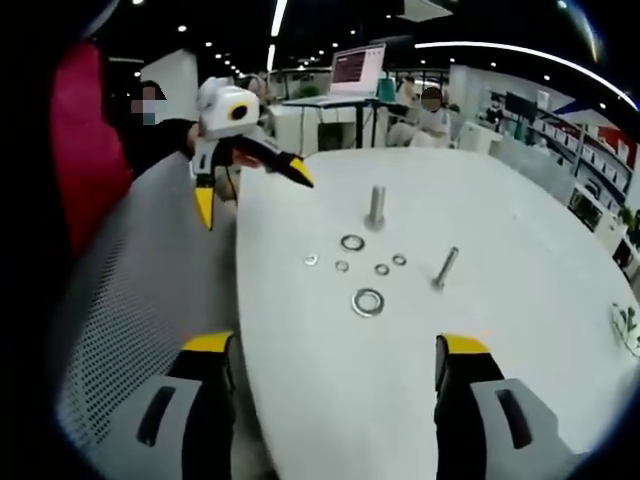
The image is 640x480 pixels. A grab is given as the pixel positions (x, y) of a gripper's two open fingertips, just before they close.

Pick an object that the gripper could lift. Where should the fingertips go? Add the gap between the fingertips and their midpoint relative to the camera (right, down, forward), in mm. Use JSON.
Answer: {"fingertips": [[362, 205], [391, 207]], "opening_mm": 42, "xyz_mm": [73, -57, 302]}

